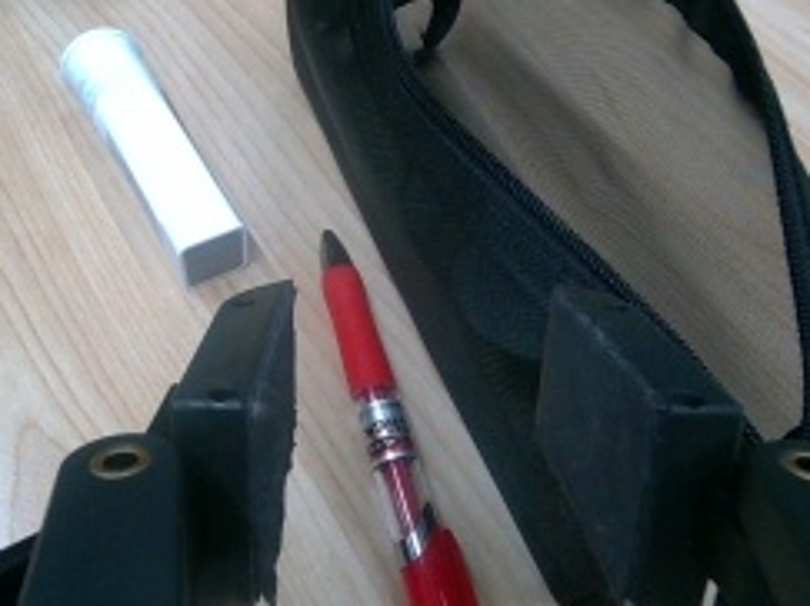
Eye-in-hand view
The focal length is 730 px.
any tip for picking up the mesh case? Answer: Pinch the fabric edge, avoid the zip
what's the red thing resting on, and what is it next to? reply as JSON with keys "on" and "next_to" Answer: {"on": "wooden surface", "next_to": "black zippered mesh case"}
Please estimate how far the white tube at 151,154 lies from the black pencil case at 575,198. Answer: Just about 13.3 centimeters.
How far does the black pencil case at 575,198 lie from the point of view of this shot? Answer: It's about 23.6 centimeters away.
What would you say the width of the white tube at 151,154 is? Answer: It's about 2.1 centimeters across.
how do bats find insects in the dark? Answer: Most insect-eating bats use echolocation, making high-pitched calls and listening for the echoes.
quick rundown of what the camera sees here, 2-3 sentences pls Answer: A light wood-grain surface holds a white tube-like object, a red pen and a black case with a zip and see-through mesh. Two dark gripper jaws reach in from the bottom of the view, open on either side of the pen. The picture is a bit soft, so fine print isn't readable.
